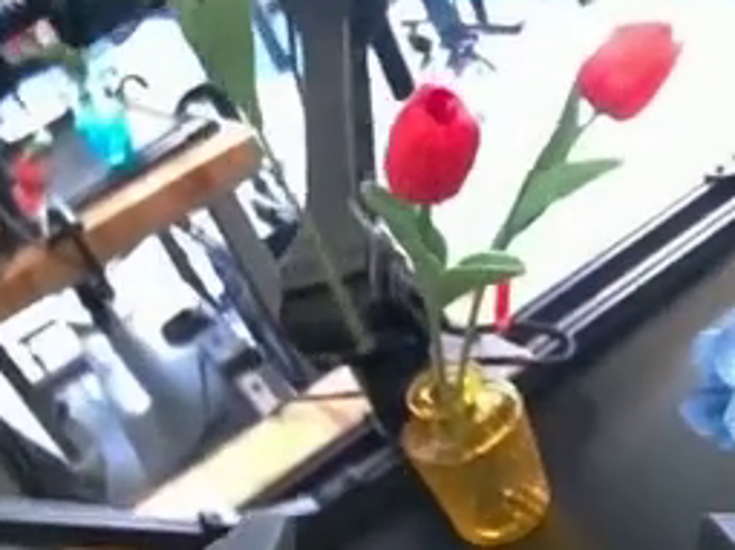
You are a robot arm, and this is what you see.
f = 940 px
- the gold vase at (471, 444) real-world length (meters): 0.10
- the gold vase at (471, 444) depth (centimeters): 53
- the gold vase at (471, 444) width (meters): 0.07
